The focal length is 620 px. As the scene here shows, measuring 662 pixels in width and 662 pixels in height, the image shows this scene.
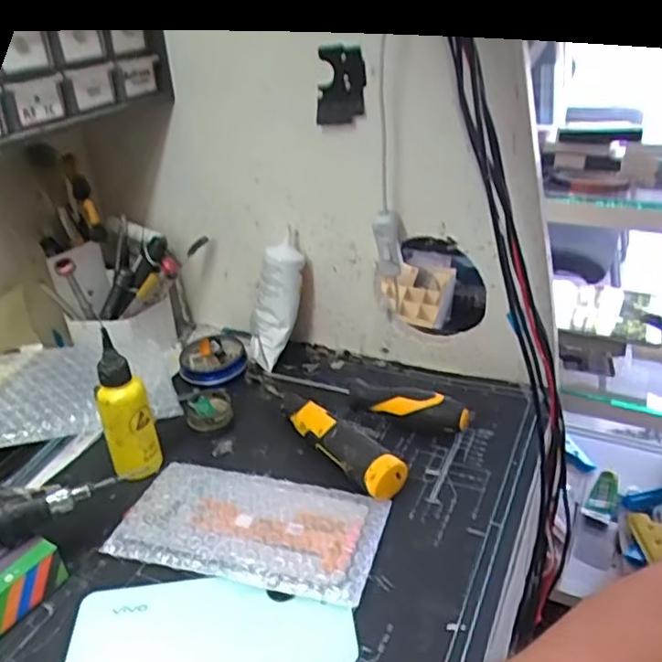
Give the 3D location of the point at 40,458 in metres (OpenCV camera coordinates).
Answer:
(-0.224, 0.099, 0.482)

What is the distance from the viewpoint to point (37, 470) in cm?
47.5

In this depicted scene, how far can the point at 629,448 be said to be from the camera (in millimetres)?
1168

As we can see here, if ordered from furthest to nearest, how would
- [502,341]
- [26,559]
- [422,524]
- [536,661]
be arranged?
[502,341] > [422,524] > [26,559] > [536,661]

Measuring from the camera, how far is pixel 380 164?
0.464 metres

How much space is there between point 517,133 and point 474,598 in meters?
0.293

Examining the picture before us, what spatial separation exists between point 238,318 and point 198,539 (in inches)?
11.05

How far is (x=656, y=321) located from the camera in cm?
94.8

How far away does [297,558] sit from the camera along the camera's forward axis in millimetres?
388

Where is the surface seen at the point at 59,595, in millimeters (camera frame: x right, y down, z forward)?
(-167, 163, 384)

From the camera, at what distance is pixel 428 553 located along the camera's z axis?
1.306ft

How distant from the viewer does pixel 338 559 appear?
384 millimetres

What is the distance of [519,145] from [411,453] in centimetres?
23.7

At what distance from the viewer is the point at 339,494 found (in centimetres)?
43.7

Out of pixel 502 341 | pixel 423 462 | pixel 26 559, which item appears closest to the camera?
pixel 26 559

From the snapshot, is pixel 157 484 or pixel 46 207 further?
pixel 46 207

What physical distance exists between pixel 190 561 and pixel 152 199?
35.7 centimetres

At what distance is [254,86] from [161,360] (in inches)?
9.76

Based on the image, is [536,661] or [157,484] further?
[157,484]

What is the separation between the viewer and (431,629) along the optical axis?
1.159ft

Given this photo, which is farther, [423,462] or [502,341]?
[502,341]

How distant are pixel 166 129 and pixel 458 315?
0.599 metres

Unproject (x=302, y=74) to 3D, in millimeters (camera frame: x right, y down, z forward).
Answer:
(-22, -193, 470)
